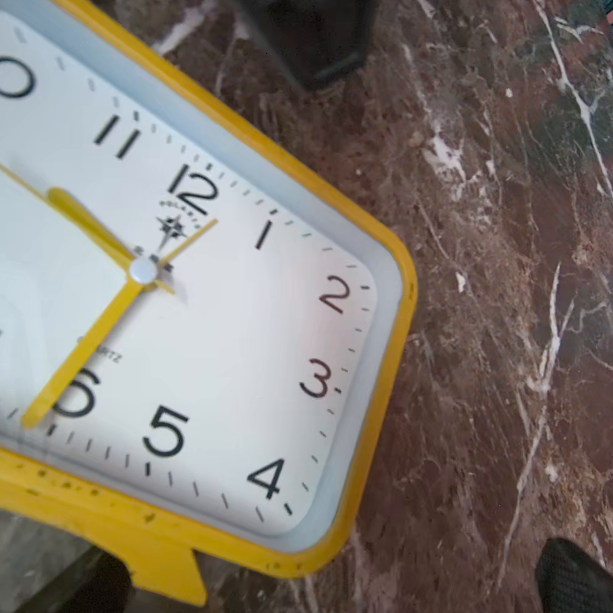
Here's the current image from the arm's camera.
From fingertips to the yellow clock near [82, 315], what's the distance? 0.092 metres.
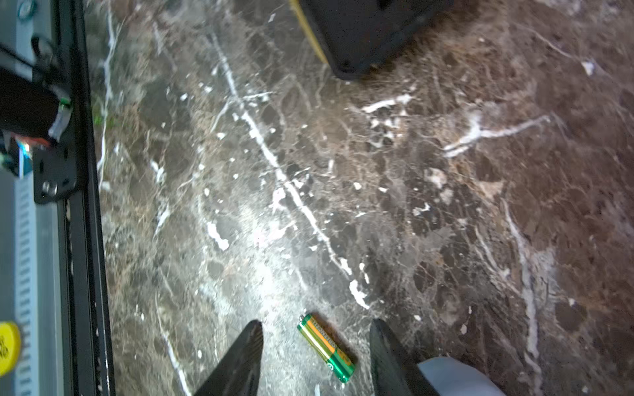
From fingertips to the green battery near [335, 358], what's the distance? 0.088 metres.
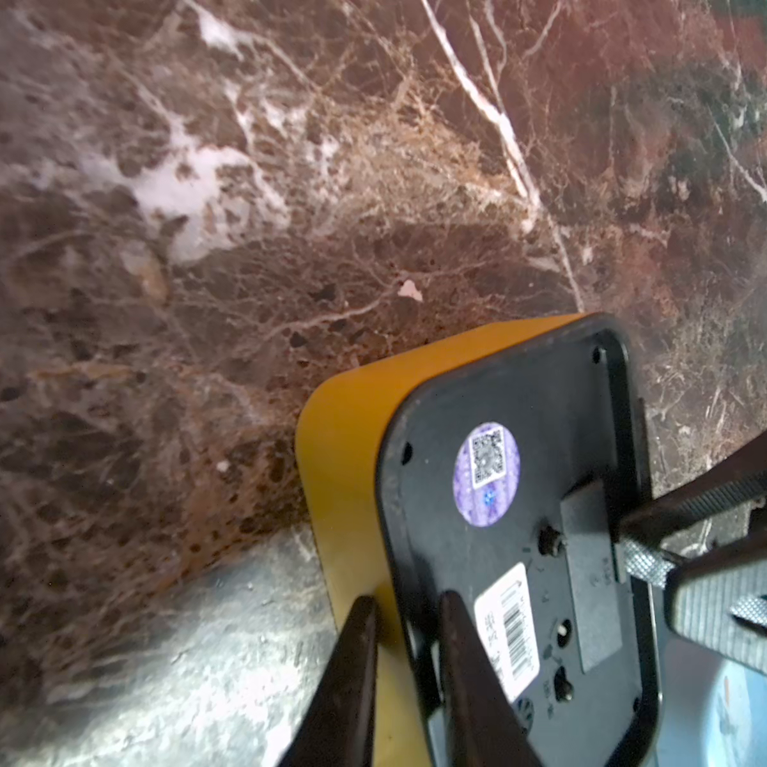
From fingertips to the white barcode label near [502, 605], what's the distance? 0.028 metres.
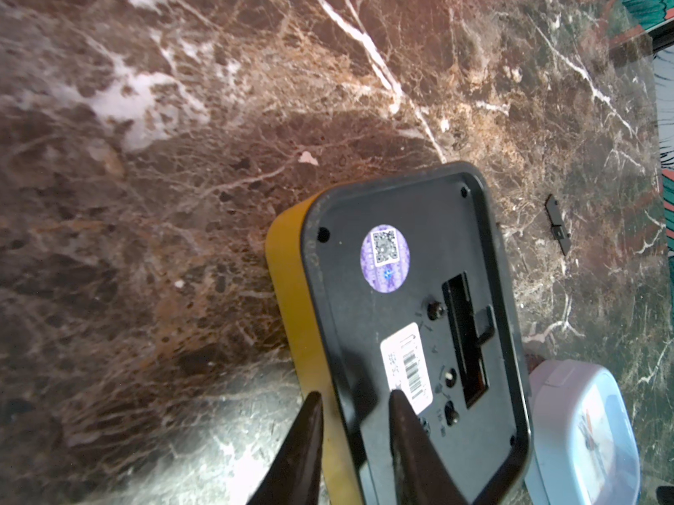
From fingertips to the round purple sticker near [384, 248], what's the distance? 0.052 metres.
